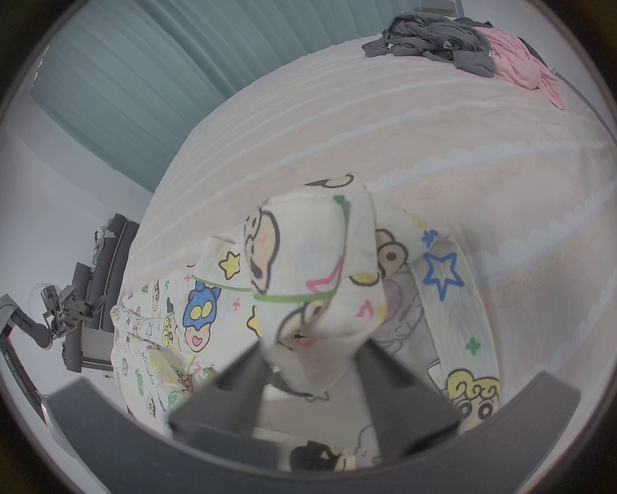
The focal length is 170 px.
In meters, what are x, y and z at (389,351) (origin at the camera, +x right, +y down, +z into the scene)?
(0.043, 0.055, 0.074)

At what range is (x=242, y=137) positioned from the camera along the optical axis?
0.272m

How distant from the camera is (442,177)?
3.67 inches

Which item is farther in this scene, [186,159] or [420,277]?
[186,159]

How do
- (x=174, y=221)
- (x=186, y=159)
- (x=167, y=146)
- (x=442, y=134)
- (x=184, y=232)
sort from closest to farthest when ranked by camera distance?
1. (x=442, y=134)
2. (x=184, y=232)
3. (x=174, y=221)
4. (x=186, y=159)
5. (x=167, y=146)

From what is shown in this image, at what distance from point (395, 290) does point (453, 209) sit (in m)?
0.066

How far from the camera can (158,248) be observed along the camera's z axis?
0.889 feet

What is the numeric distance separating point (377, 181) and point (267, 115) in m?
0.293

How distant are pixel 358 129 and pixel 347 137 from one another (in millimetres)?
16

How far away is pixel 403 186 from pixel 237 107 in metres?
0.643

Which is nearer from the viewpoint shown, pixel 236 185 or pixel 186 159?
pixel 236 185

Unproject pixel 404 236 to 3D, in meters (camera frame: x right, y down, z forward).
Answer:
(0.048, -0.005, 0.076)

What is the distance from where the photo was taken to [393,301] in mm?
80

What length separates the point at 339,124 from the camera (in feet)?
0.535

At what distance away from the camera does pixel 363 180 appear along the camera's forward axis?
121 mm

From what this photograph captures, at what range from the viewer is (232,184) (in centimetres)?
20.7

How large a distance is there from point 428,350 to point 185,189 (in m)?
0.457

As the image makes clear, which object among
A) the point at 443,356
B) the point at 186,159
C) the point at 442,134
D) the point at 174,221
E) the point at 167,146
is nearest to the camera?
the point at 443,356

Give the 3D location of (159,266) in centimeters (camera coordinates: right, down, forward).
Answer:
(-26.7, 3.3, 23.8)

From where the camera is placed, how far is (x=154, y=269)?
0.246 meters

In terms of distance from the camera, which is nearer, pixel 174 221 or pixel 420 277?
pixel 420 277

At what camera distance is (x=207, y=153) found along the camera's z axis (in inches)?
13.46

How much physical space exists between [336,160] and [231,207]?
129 mm
